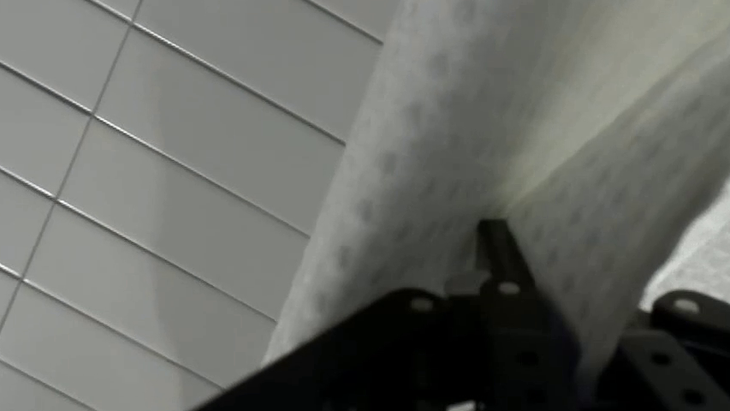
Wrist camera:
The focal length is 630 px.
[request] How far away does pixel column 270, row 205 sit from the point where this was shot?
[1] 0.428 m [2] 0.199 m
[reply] 1
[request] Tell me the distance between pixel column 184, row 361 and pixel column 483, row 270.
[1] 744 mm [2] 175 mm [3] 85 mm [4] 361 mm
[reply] 4
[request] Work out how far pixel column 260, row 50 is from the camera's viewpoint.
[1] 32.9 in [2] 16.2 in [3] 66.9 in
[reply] 2
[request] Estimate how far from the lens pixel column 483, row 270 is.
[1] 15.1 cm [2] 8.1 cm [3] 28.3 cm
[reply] 1
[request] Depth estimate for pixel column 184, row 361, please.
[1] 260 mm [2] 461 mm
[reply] 2
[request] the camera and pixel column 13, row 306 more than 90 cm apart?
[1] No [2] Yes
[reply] 1
